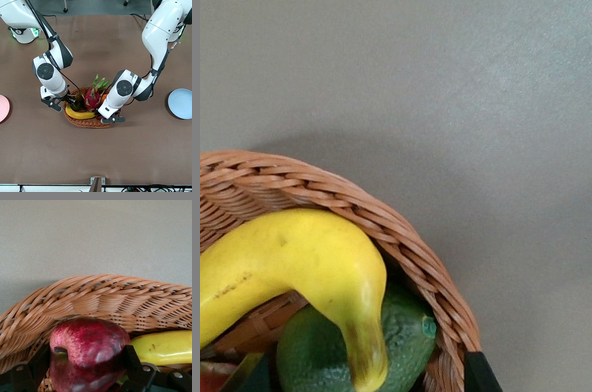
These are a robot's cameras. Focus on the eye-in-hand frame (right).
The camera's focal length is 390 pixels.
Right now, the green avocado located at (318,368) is 2 cm from the gripper tips.
